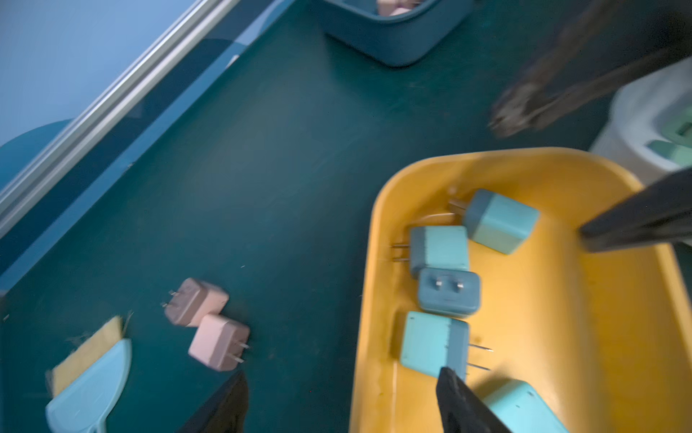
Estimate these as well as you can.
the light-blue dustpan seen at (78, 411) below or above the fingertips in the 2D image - below
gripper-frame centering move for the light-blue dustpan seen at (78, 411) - 30 centimeters left, 21 centimeters down
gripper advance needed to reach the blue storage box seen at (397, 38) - 28 centimeters
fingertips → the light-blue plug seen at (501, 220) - 15 centimeters
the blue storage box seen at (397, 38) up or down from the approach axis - up
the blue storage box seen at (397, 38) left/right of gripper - right
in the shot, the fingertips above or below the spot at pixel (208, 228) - below
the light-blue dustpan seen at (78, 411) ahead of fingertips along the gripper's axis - 9 centimeters
